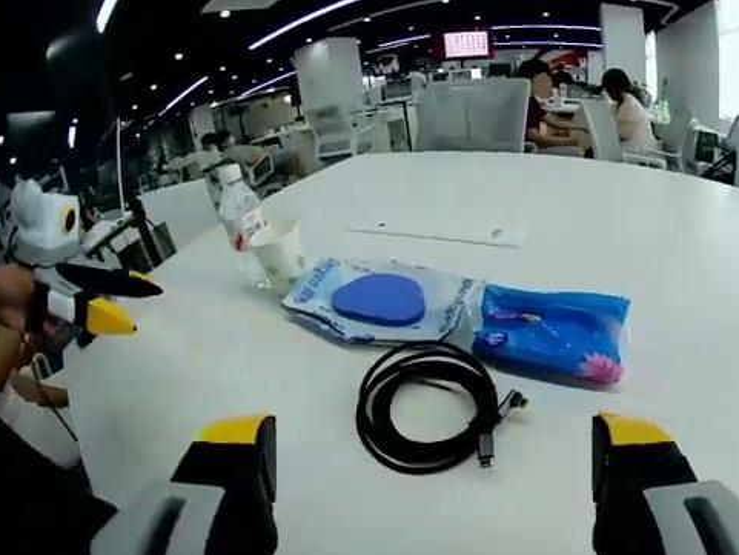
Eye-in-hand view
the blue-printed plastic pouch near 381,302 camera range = 35.8cm.
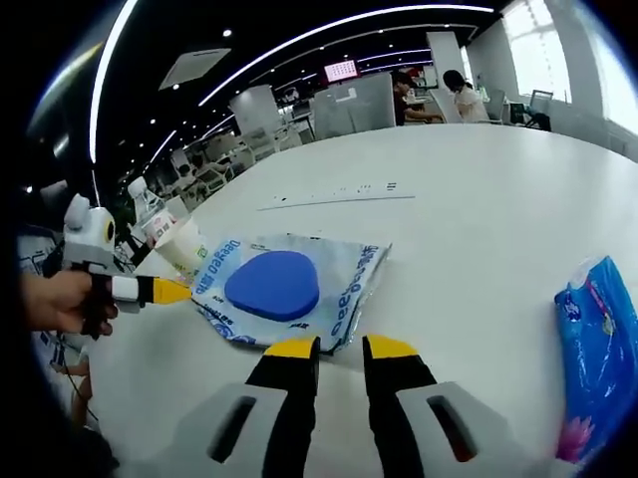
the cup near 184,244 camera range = 21.3cm.
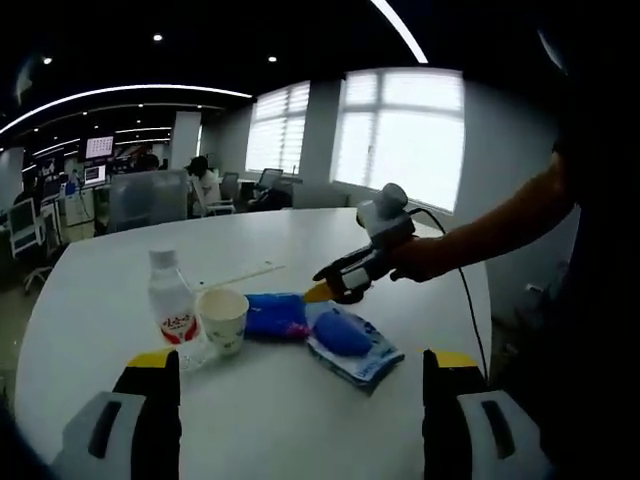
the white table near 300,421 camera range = 19.3cm.
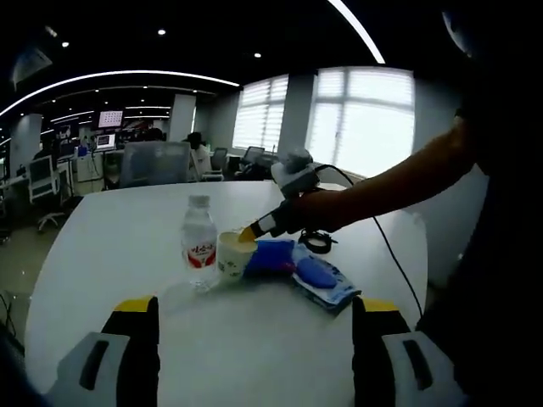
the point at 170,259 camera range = 34.8cm.
